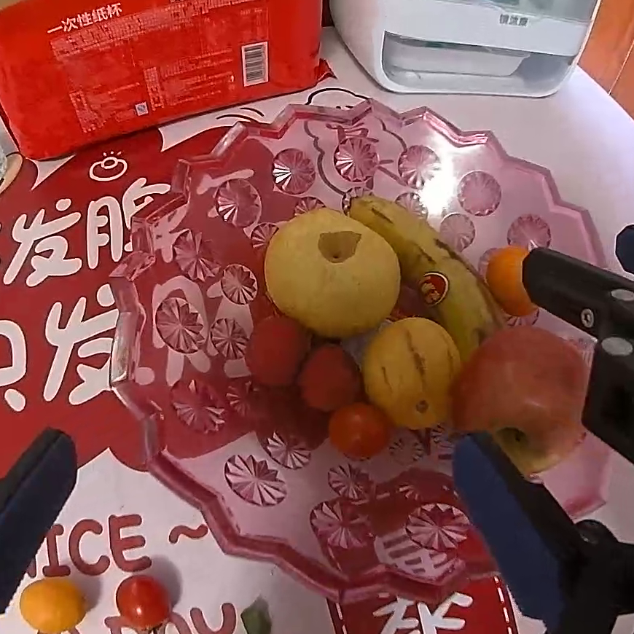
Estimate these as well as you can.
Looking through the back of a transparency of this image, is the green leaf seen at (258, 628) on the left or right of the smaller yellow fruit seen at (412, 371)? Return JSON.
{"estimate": "right"}

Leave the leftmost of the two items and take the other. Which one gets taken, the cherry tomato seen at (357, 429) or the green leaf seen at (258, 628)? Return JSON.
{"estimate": "the cherry tomato"}

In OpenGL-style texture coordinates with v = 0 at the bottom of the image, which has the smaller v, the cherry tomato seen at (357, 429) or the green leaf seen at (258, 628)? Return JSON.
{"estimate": "the green leaf"}

